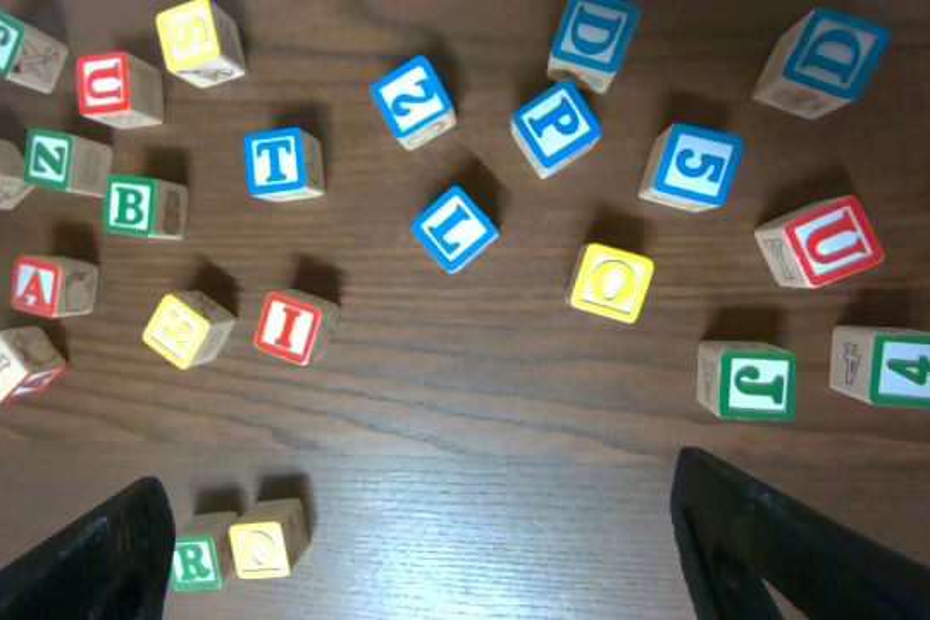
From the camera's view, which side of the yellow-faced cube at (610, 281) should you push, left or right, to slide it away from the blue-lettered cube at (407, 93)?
Left.
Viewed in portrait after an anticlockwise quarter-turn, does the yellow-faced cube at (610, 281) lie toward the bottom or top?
Top.
